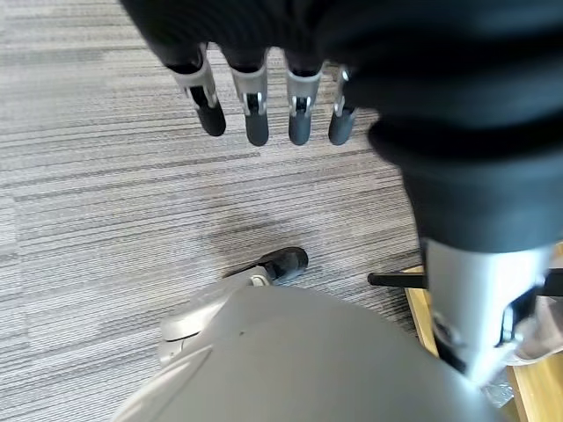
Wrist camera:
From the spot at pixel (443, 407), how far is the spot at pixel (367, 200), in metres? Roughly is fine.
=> ~0.59 metres
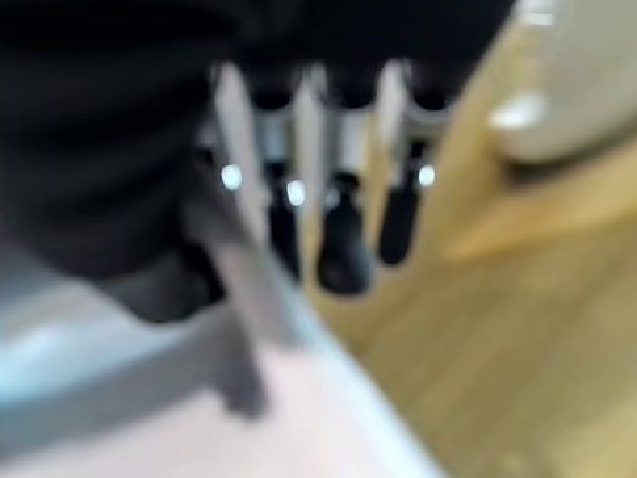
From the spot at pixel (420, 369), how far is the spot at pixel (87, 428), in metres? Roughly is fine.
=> ~0.12 metres
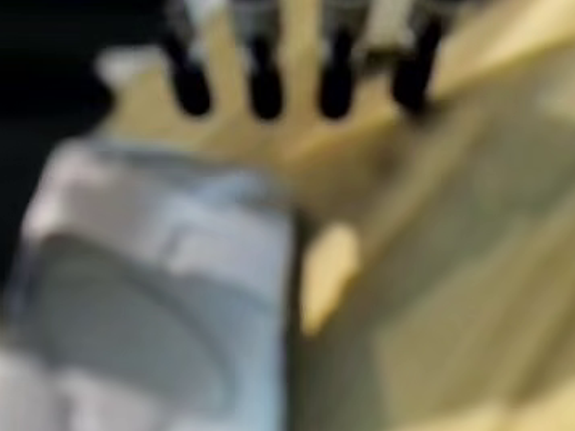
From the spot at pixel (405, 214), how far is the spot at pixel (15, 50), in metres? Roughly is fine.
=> ~0.10 metres
